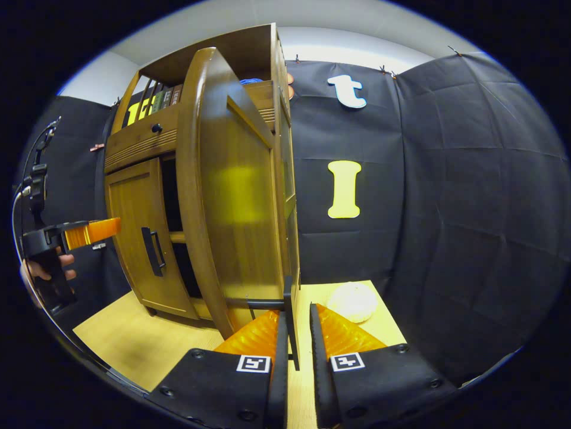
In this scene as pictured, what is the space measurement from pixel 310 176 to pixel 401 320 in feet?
3.893

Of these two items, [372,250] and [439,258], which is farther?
[372,250]

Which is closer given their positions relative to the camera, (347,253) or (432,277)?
(432,277)

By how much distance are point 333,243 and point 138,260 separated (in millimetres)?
928

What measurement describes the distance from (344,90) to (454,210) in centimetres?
90.9

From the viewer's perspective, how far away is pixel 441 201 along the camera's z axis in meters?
0.683

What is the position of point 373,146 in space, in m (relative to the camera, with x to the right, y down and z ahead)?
(0.476, -0.426, 0.901)

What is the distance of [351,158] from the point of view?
91.9 cm

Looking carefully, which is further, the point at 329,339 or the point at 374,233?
the point at 374,233

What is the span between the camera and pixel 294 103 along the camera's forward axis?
2.811 ft

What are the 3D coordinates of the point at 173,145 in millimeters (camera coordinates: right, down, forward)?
(-255, -177, 353)

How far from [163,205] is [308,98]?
3.013 ft

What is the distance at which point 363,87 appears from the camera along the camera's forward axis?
2.698 feet

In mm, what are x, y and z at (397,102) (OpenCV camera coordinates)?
(678, -797, 833)

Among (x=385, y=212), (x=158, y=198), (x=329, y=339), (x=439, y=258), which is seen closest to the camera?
(x=329, y=339)

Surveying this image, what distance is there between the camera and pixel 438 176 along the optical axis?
682 millimetres

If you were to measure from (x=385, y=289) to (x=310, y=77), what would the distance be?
5.268ft

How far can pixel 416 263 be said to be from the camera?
85.8 centimetres

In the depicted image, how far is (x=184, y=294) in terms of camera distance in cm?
45.4

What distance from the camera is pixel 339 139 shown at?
897mm

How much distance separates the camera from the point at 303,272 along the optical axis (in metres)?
1.060

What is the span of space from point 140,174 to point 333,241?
94.9 centimetres

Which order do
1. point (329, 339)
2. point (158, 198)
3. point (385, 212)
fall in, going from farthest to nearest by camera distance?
1. point (385, 212)
2. point (158, 198)
3. point (329, 339)
